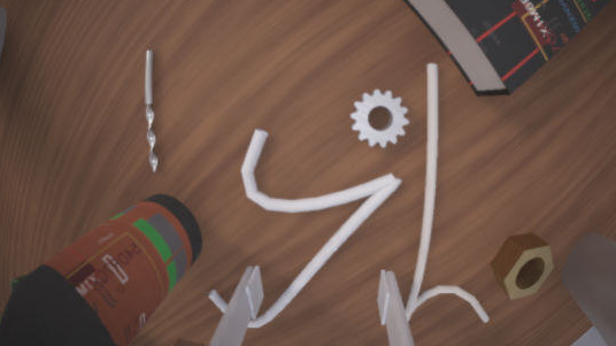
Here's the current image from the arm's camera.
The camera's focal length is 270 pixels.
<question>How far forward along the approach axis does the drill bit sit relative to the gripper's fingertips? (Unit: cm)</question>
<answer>0.5 centimetres.</answer>
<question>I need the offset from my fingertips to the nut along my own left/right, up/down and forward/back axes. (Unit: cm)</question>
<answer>Right by 11.9 centimetres, then up by 1.7 centimetres, then back by 0.9 centimetres.</answer>
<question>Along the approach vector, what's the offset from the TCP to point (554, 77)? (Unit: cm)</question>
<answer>1.2 centimetres.</answer>
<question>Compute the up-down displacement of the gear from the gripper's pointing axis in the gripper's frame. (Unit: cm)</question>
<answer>Up by 9.5 centimetres.</answer>
